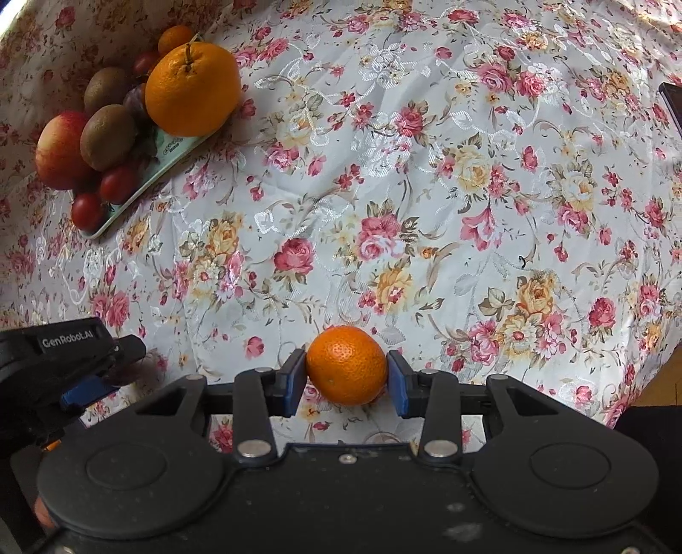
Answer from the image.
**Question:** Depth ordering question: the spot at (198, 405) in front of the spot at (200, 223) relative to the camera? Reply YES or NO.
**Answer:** YES

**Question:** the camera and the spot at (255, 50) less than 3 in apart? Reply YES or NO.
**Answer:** NO

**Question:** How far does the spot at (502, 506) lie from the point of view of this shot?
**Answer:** approx. 1.5 in

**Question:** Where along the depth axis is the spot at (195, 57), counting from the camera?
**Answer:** approx. 5.3 in

